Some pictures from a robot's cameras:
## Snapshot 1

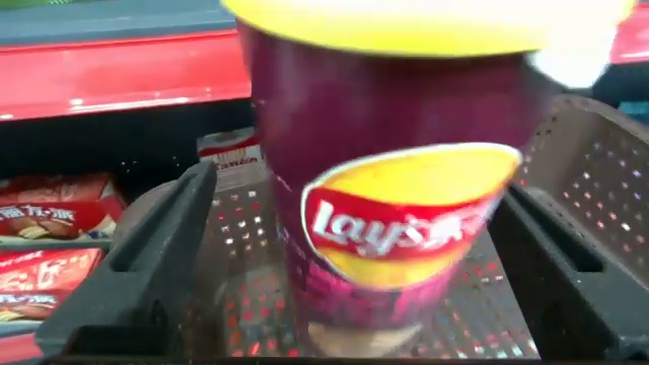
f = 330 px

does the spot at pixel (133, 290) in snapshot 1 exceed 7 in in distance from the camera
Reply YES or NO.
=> NO
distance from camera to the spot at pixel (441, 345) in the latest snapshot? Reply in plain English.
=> I'd estimate 9.5 in.
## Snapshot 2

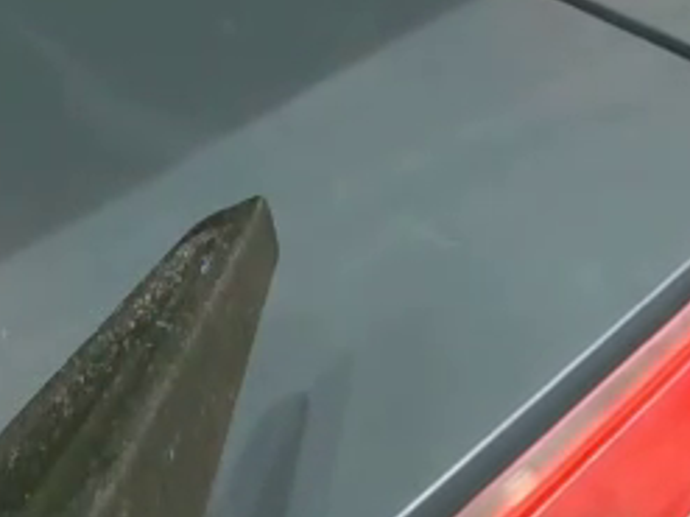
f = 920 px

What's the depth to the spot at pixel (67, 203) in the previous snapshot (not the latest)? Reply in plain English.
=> Approximately 18.7 in.
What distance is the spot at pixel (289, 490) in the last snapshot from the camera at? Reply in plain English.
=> It's 7.1 in away.
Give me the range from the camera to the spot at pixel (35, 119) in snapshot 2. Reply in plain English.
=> 11.4 in.
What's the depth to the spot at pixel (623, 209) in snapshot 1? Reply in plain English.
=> 9.7 in from the camera.
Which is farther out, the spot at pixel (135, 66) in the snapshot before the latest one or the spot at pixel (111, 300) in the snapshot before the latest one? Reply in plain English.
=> The spot at pixel (135, 66) in the snapshot before the latest one, I'd say.
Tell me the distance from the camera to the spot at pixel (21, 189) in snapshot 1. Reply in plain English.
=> About 19.0 in from the camera.
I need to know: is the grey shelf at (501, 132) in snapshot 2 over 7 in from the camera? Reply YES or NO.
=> YES
